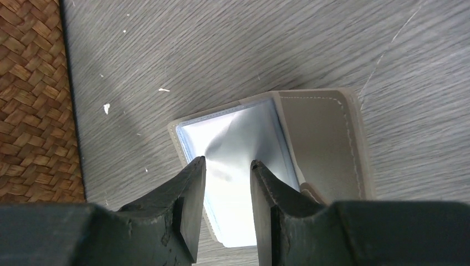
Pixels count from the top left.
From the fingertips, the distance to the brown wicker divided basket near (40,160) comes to 17 centimeters.
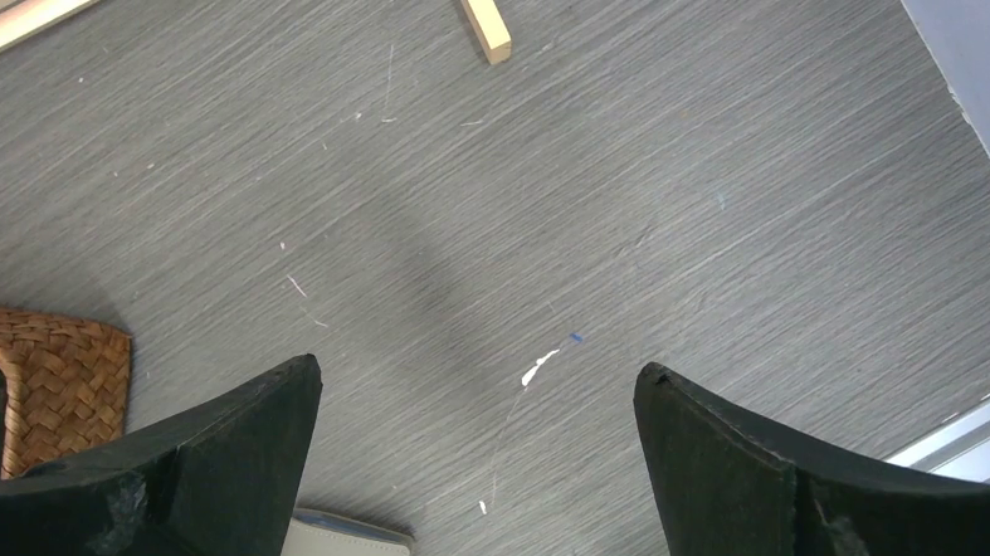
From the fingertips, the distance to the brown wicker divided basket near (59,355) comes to 24 centimeters.
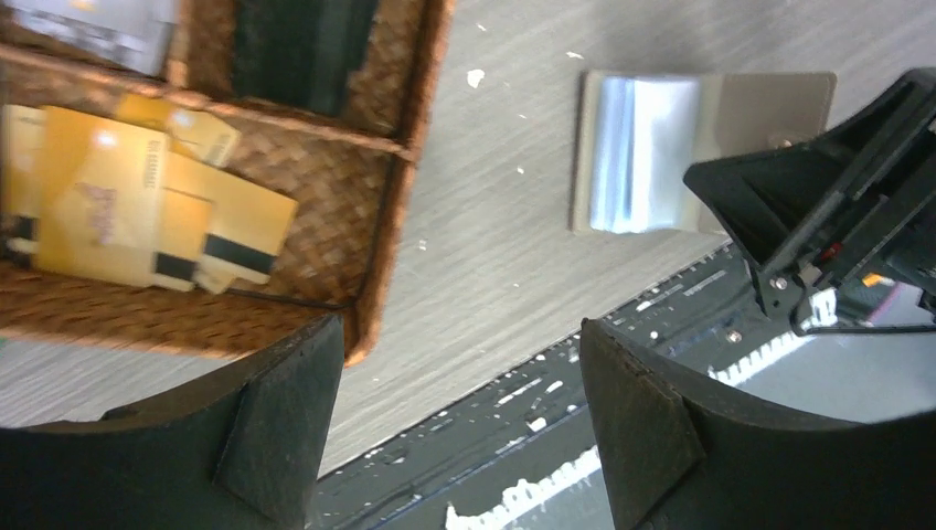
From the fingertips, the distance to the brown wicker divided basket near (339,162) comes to 16 centimeters.
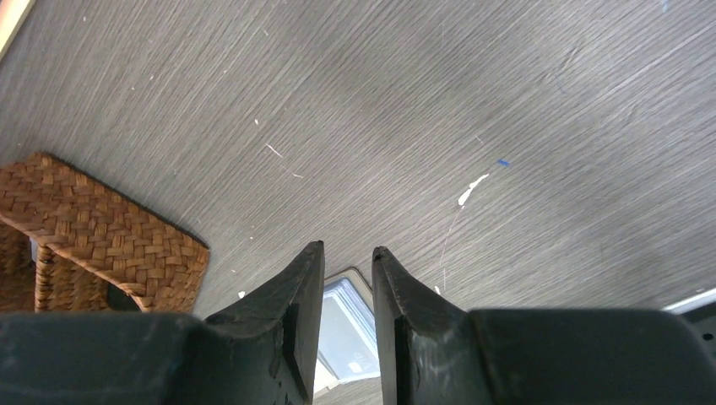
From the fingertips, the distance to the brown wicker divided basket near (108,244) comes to 24 centimeters.
